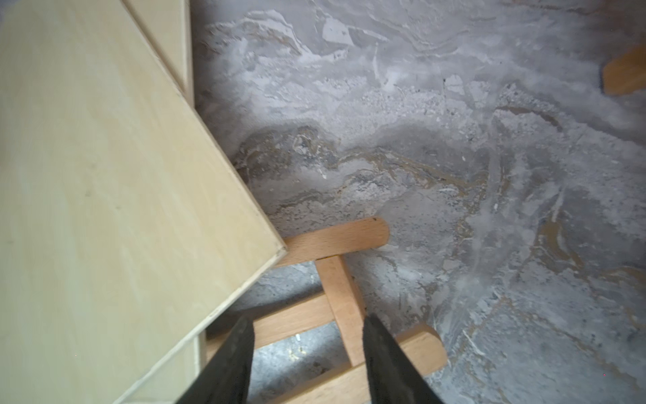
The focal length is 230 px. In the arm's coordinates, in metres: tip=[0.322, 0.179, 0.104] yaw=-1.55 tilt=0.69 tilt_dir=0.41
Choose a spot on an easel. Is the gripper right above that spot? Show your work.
Easel: pixel (344, 297)
Spot straight below the gripper: (337, 297)
Offset right in the picture ≈ 0.004 m
Offset up in the picture ≈ 0.001 m
Picture right, in the arm's axes = (cos(yaw), sin(yaw)) = (cos(-1.55), sin(-1.55)) = (0.021, -1.000)
Picture up, in the arm's axes = (-sin(yaw), cos(yaw)) = (1.000, 0.021)
Move = offset right * picture right + offset up * picture up = 0.004 * (0.021, -1.000) + 0.001 * (1.000, 0.021) = (0.001, -0.004) m
Target = tip + move = (0.322, 0.179) + (0.001, -0.004) = (0.323, 0.175) m
Length of the move = sqrt(0.001^2 + (-0.004)^2) = 0.004 m
Lined up (within 0.02 m)? 0.004 < 0.02, so yes
